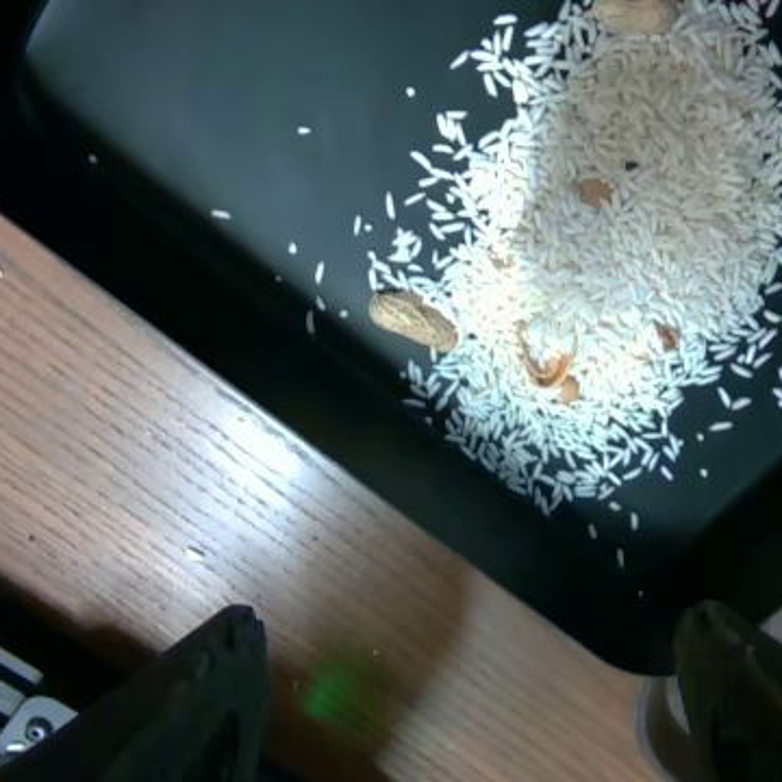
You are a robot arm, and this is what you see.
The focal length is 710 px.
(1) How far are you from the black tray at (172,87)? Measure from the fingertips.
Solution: Approximately 18 cm.
